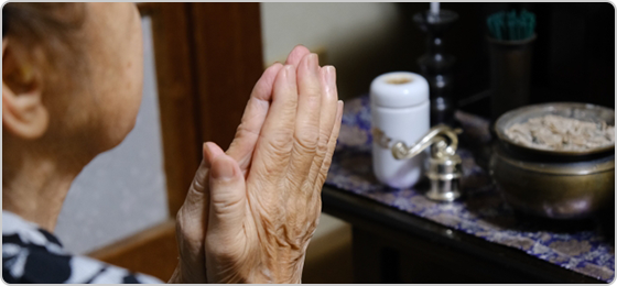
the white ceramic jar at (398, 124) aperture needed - 0.061 m
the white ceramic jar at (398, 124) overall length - 0.124 m
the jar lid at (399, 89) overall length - 0.061 m
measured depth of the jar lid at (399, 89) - 1.154 m
